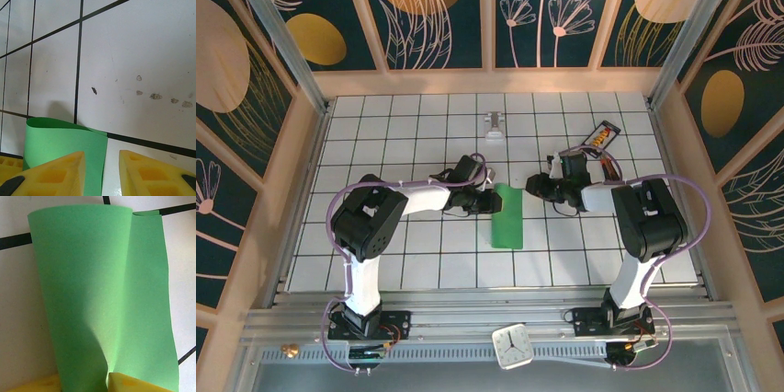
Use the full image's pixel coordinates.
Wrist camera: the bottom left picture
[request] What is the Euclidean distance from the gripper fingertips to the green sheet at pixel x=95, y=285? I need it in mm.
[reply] 46 mm
